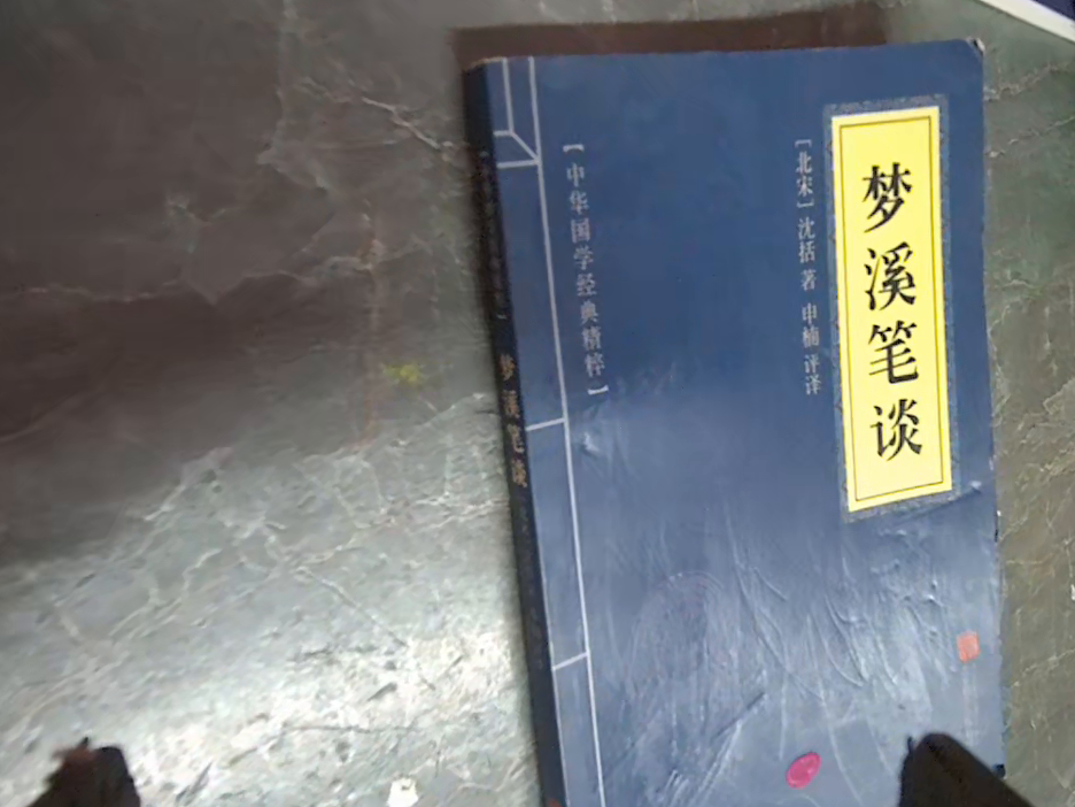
Input: Work out how far the long yellow label at pixel (886, 161) is from the camera's viewpoint. In mm, please. No need to be exact. Spell it out.
Output: One hundred ninety-two millimetres
Input: Sanity check: how long is the long yellow label at pixel (886, 161) really (mm)? No need to be exact. Spell it out.
Output: Ninety-four millimetres
